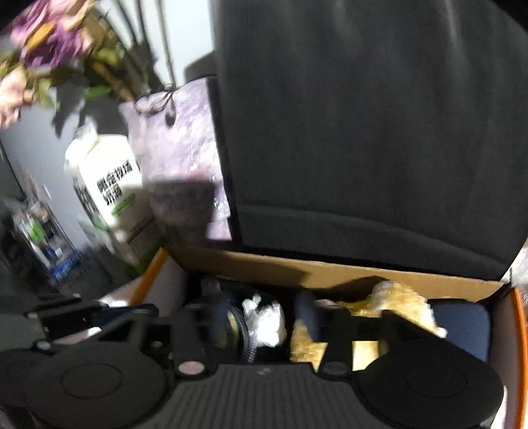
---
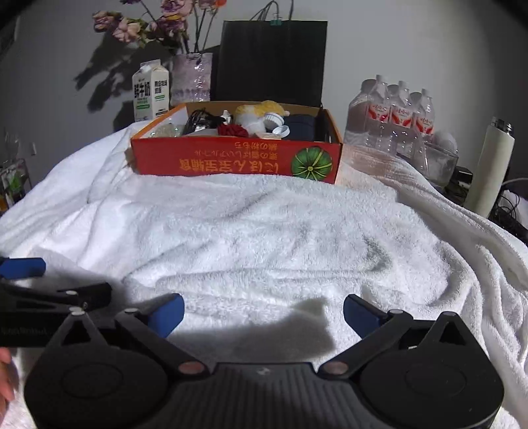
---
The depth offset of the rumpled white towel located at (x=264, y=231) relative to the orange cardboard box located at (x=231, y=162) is -10.5 cm.
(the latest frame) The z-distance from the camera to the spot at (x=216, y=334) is 14.4 cm.
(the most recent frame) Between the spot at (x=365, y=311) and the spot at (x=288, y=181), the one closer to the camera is the spot at (x=365, y=311).
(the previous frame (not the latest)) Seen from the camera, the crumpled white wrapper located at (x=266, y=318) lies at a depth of 17.6 cm.
